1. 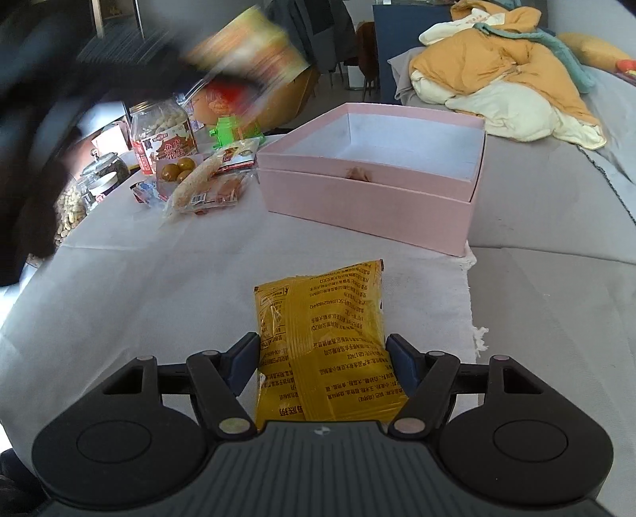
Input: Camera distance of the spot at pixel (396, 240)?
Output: about 0.243 m
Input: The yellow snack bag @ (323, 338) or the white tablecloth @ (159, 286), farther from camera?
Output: the white tablecloth
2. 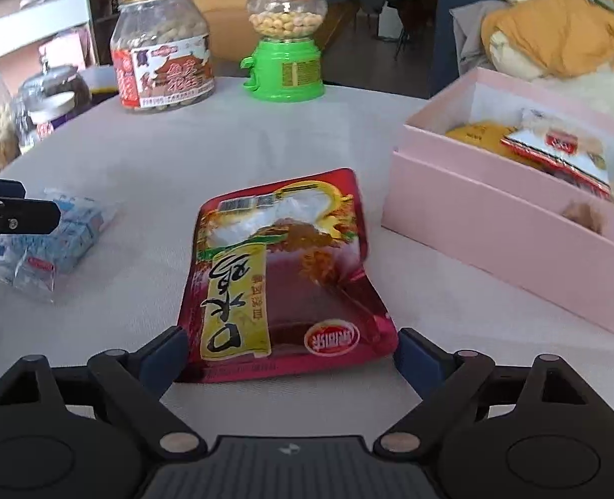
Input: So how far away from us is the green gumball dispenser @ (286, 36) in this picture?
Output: about 0.346 m
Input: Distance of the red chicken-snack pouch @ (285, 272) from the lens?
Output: about 0.169 m
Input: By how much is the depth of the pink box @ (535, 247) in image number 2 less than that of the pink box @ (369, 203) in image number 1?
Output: 0.067 m
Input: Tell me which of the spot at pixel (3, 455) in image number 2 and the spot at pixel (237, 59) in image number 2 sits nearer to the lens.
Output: the spot at pixel (3, 455) in image number 2
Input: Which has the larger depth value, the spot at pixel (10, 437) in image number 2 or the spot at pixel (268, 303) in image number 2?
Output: the spot at pixel (268, 303) in image number 2
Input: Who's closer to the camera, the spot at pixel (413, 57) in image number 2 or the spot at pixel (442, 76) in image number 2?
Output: the spot at pixel (442, 76) in image number 2
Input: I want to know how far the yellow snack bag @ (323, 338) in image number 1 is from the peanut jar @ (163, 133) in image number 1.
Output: about 0.475 m
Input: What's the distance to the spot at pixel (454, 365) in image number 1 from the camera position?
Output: about 0.083 m
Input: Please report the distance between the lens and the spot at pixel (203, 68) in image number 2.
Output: about 0.374 m
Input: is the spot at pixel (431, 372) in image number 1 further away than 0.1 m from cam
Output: no
